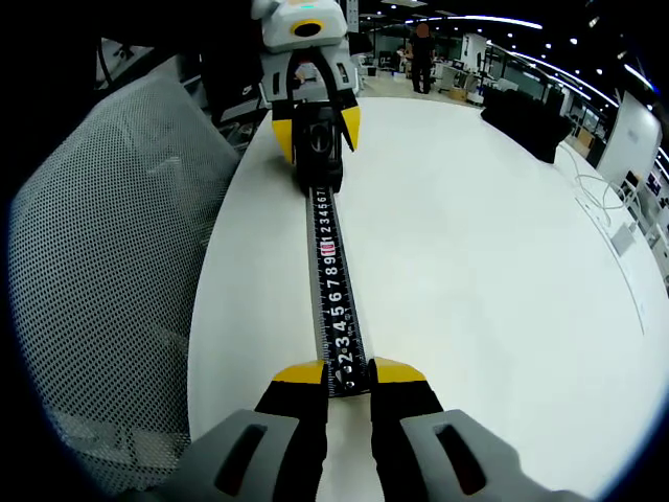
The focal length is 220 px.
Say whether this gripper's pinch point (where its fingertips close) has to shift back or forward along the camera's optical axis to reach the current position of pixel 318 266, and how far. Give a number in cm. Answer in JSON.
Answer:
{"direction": "forward", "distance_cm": 3.1}

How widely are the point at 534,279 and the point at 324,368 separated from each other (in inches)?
7.95

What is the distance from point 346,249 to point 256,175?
168mm

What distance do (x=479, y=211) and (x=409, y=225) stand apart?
0.297 ft

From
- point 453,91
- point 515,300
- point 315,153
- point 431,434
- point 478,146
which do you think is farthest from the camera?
point 453,91

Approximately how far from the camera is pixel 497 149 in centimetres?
31.1

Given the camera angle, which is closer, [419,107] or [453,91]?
[419,107]

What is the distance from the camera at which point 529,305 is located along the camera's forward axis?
139 millimetres

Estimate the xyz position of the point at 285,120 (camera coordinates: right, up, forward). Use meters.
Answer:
(-0.058, 0.135, 0.185)

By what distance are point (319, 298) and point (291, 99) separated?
189 millimetres

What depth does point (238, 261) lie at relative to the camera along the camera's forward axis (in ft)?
0.573

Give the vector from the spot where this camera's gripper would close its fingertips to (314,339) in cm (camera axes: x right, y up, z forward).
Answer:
(-2.4, 0.9, 1.0)

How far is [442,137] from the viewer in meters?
0.316

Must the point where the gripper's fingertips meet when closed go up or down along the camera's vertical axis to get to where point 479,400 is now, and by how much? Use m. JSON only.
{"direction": "down", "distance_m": 0.033}

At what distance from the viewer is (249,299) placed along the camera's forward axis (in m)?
0.154

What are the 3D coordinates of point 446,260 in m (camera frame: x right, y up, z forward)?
(0.084, -0.003, 0.169)

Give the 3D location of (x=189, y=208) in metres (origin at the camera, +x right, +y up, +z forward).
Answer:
(-0.175, 0.055, 0.202)

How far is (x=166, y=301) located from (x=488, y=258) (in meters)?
0.290

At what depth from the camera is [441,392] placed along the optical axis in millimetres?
111

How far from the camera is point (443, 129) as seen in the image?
0.342 m

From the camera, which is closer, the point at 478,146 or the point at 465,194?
the point at 465,194

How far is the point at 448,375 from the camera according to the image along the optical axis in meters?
0.117

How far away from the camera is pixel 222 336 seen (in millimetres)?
136

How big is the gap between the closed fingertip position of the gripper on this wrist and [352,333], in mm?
17

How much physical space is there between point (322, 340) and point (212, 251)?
13.6 cm

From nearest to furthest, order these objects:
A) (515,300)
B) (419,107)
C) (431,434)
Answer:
(431,434) → (515,300) → (419,107)

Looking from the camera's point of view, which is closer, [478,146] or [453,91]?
[478,146]
